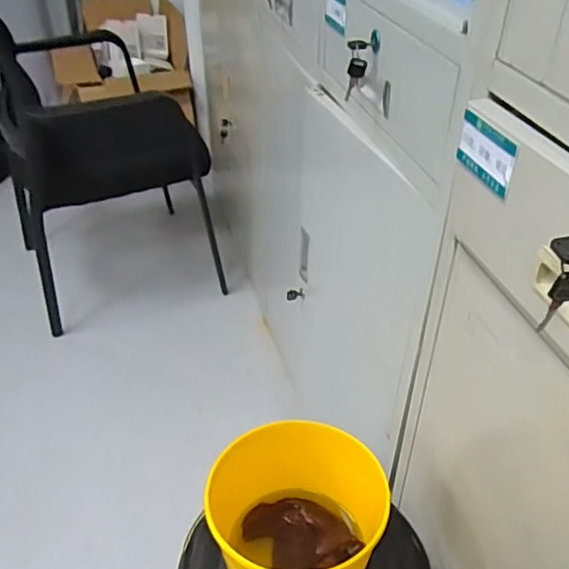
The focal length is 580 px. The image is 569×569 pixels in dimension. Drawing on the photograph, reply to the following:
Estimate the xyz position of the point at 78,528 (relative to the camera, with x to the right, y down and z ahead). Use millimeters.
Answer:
(-469, 555, 1280)

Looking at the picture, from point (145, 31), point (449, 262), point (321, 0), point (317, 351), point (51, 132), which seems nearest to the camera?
point (449, 262)

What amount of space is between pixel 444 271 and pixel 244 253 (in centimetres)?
138.5

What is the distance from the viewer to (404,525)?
727mm

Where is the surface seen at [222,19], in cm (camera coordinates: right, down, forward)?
(-21.4, -91.5, 213.6)

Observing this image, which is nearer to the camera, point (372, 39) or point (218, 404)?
point (372, 39)

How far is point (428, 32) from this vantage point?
23.54 inches

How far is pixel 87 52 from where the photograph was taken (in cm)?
249.9

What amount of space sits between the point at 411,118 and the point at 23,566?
115.6 centimetres

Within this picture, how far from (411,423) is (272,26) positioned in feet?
2.66

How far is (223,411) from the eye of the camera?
1.75 m

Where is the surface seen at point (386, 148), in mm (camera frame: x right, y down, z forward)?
(130, -170, 755)

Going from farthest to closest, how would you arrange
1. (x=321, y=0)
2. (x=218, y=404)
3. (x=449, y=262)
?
(x=218, y=404), (x=321, y=0), (x=449, y=262)

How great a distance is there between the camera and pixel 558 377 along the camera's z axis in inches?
17.85

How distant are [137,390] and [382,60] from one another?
1.44 meters

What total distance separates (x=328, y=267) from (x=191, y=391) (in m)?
0.93

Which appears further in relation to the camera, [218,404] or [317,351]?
[218,404]

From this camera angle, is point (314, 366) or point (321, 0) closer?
point (321, 0)

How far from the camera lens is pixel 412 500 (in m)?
0.83

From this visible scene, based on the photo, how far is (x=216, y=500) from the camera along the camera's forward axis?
0.63 m

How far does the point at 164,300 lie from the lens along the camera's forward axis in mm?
1948

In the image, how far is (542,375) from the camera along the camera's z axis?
47.4 centimetres

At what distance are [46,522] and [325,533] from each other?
0.87 m
